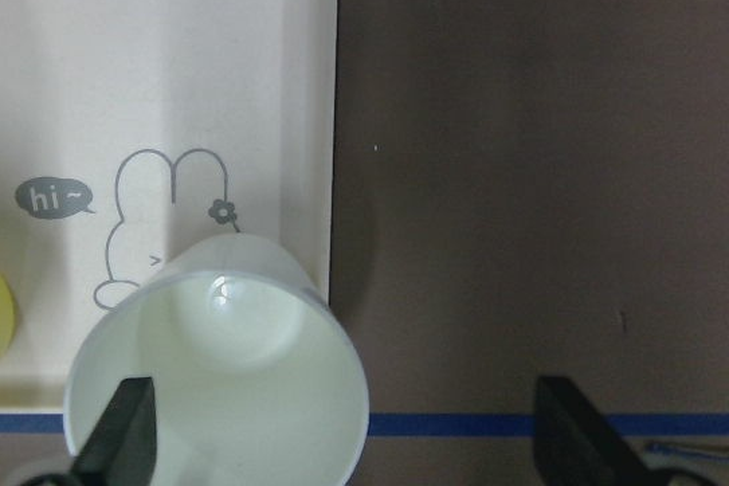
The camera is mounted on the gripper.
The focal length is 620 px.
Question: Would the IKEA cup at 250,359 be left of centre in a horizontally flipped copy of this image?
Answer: no

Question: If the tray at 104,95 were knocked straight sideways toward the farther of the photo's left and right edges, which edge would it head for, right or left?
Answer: right

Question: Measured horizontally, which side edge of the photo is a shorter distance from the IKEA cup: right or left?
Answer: left

